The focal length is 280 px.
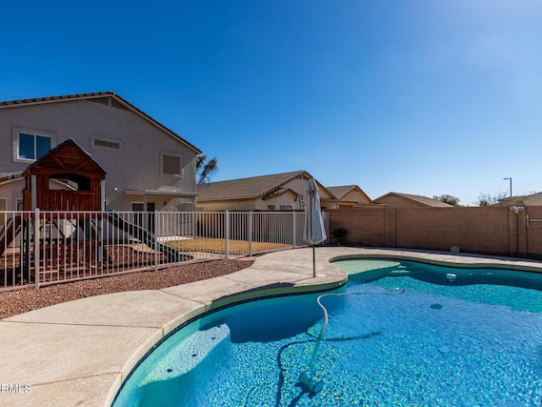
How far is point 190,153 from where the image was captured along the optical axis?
21262 mm

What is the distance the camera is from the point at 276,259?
11337 millimetres

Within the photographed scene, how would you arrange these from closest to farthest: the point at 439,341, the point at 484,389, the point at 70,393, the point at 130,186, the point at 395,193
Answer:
the point at 70,393
the point at 484,389
the point at 439,341
the point at 130,186
the point at 395,193

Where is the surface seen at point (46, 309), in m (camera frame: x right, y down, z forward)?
(-4.32, 2.03, 5.38)

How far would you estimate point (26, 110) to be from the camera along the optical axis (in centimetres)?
1452

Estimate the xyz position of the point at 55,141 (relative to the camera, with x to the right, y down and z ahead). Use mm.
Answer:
(-11820, -3392, 15398)

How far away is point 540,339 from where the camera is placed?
545cm

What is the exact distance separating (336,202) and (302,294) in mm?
22223

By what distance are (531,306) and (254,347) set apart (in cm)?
739

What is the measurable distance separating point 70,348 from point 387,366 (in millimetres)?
4661

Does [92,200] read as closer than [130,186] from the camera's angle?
Yes

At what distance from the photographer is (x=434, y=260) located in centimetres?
1179

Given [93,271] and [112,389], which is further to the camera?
[93,271]

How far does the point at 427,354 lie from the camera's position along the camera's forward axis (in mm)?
4847

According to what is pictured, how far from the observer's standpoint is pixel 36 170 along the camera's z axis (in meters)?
8.66

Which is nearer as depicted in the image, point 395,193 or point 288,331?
point 288,331

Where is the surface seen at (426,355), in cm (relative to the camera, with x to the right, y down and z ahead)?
(263, 257, 481)

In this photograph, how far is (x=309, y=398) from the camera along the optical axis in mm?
3724

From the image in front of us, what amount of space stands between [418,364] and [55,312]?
6.44 metres

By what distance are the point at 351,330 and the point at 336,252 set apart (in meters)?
8.30

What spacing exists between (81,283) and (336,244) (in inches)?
535

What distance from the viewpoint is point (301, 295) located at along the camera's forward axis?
7589 millimetres

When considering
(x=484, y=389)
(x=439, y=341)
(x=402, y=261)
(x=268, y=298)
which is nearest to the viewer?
(x=484, y=389)
